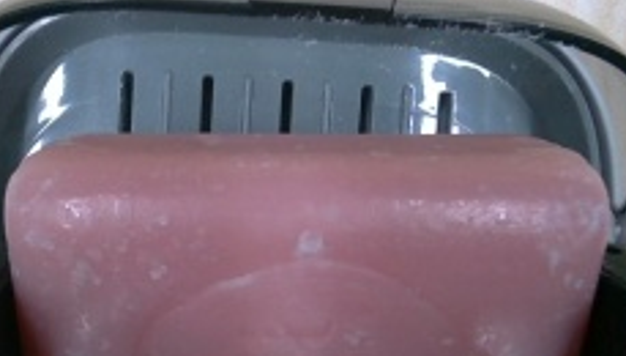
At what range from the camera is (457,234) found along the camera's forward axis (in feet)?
0.231

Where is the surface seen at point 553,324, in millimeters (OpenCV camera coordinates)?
(29, 18, 76)

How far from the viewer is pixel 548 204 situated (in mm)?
72

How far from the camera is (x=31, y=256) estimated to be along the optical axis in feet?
0.219

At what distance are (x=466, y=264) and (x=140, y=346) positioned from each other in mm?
40

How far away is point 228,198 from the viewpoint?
6.7 centimetres

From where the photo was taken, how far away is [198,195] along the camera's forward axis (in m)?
0.067

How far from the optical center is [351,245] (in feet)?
0.226

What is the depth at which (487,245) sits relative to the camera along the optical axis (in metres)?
0.071

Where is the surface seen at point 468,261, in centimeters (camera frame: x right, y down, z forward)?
(1.8, 1.0, 7.1)

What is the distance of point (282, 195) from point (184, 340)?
22 millimetres

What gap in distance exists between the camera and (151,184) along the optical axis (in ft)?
0.218

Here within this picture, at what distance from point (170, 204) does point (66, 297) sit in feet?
0.058

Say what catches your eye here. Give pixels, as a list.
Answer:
- grey plastic soap dish (72,99)
